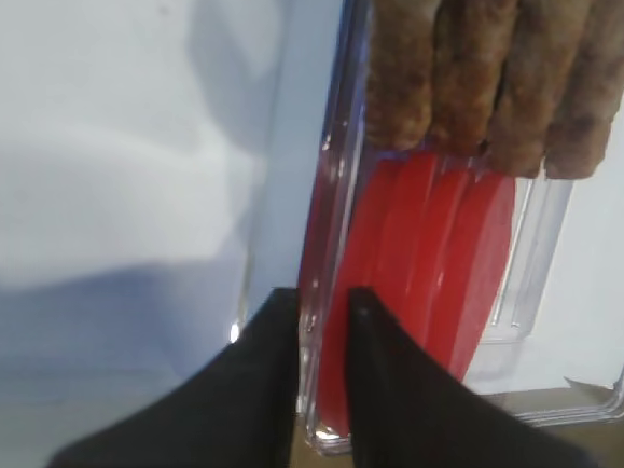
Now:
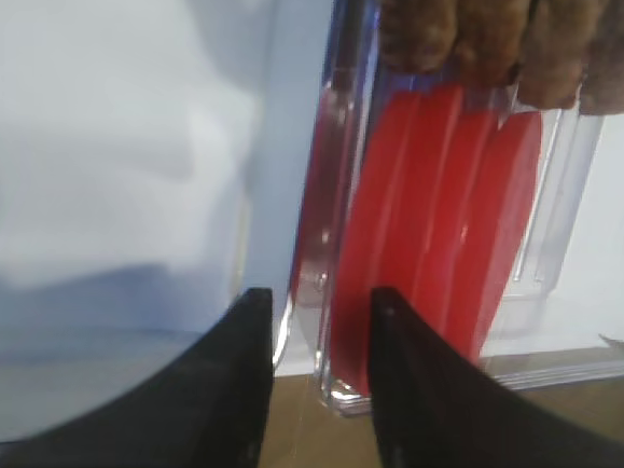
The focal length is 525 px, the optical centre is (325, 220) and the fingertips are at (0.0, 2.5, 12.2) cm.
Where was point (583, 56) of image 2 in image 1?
[543, 138]
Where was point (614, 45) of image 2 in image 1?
[572, 126]
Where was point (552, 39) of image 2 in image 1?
[515, 125]
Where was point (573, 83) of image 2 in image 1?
[537, 158]
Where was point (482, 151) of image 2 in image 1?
[456, 209]
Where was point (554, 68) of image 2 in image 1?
[518, 147]
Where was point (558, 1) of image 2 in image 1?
[519, 96]
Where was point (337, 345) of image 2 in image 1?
[322, 386]
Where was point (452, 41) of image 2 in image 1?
[427, 127]
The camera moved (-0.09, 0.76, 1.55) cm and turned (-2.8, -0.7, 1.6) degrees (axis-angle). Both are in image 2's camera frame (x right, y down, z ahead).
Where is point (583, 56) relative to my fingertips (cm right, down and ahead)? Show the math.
In image 1: (543, 138)
Lens distortion: small
With the camera's turn undone = (543, 138) rotated by (2.8, 0.7, -1.6) degrees = (550, 105)
Disparity in y = 105 - 56 = 49 px
Pixels from centre = 105 - 220 = -115 px
Depth = (focal length · move down - pixels from centre · move ahead) / disparity = (525 · 0.76 - (-115) · 1.55) / 49 = (399 - (-178.25)) / 49 = 577.25 / 49 = 11.8 cm
Right of the camera = (x - centre x) · depth / focal length = (583 - 325) · 11.8 / 525 = 5.8 cm
Down from the camera = (y - centre y) · depth / focal length = (56 - 220) · 11.8 / 525 = -3.7 cm
From the fingertips = (right, down, depth) - fingertips = (5.8, -3.7, 11.8) - (0.0, 2.5, 12.2) = (5.8, -6.2, -0.4) cm
Between the fingers? no
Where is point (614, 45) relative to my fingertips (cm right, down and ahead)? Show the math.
In image 1: (572, 126)
Lens distortion: small
With the camera's turn undone = (572, 126) rotated by (2.8, 0.7, -1.6) degrees = (579, 92)
Disparity in y = 92 - 45 = 47 px
Pixels from centre = 92 - 220 = -128 px
Depth = (focal length · move down - pixels from centre · move ahead) / disparity = (525 · 0.76 - (-128) · 1.55) / 47 = (399 - (-198.4)) / 47 = 597.4 / 47 = 12.7 cm
Right of the camera = (x - centre x) · depth / focal length = (614 - 325) · 12.7 / 525 = 7.0 cm
Down from the camera = (y - centre y) · depth / focal length = (45 - 220) · 12.7 / 525 = -4.2 cm
From the fingertips = (right, down, depth) - fingertips = (7.0, -4.2, 12.7) - (0.0, 2.5, 12.2) = (7.0, -6.7, 0.5) cm
Between the fingers? no
